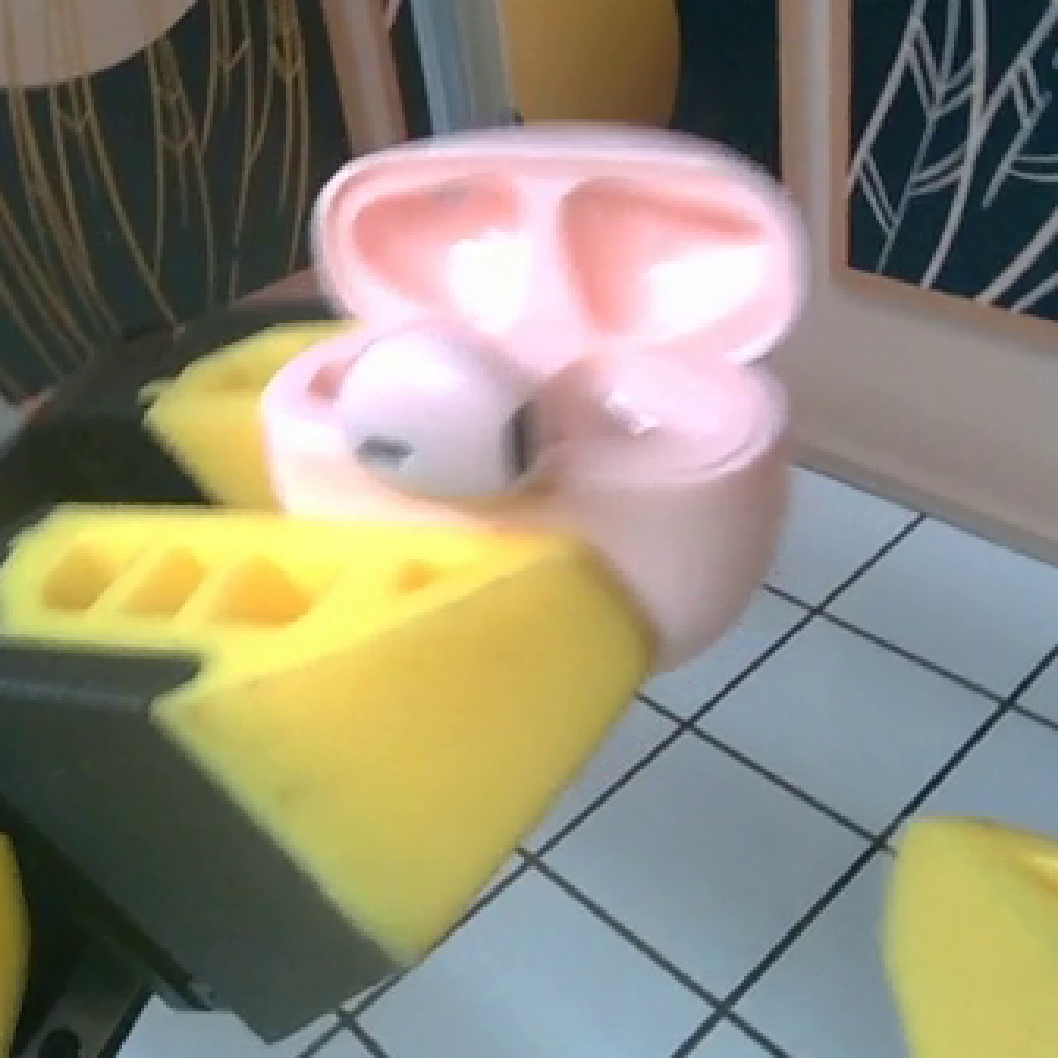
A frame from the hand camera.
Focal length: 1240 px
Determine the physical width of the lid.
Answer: 22 millimetres.
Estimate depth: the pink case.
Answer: 115 millimetres.
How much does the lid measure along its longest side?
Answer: 48 millimetres.
